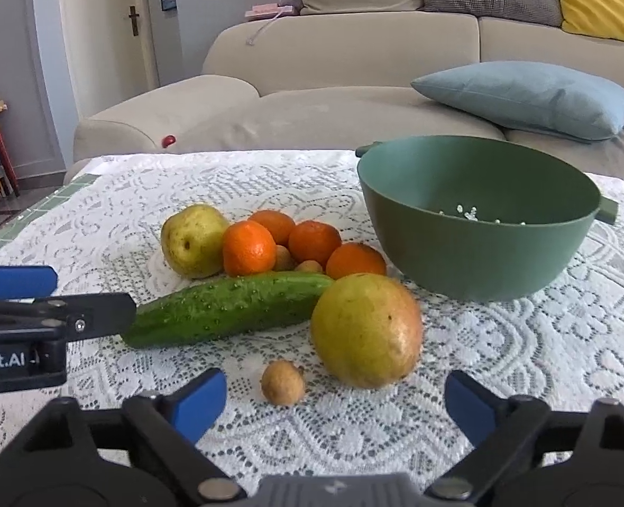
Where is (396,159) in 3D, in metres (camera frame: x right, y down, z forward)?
(0.078, -0.088, 0.358)

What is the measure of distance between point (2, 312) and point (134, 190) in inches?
20.96

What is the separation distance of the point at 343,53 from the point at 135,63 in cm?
219.0

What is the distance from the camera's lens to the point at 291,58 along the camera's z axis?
126.9cm

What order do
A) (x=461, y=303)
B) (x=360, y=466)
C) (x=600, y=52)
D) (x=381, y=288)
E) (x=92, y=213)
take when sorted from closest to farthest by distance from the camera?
(x=360, y=466) < (x=381, y=288) < (x=461, y=303) < (x=92, y=213) < (x=600, y=52)

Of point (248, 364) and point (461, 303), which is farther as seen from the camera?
point (461, 303)

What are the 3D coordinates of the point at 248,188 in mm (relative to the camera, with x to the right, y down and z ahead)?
(-83, -86, 515)

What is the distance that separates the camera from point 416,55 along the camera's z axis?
1145 mm

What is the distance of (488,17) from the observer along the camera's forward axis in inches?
42.05

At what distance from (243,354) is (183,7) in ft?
5.83

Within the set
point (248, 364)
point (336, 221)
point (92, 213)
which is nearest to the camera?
point (248, 364)

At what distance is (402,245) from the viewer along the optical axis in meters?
0.26

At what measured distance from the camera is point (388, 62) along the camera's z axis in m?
1.18

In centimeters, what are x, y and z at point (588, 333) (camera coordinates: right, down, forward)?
(20.1, 5.5, 23.4)

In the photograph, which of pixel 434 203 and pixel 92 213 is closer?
pixel 434 203

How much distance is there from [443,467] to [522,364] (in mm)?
93

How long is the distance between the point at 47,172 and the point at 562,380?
2.80 meters

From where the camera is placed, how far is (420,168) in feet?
1.22

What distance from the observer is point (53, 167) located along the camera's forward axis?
2.13m

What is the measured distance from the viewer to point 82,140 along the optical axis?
89.2 centimetres

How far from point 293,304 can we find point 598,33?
1.41m

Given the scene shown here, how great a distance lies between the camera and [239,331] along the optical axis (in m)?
0.26

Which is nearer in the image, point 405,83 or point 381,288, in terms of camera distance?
point 381,288
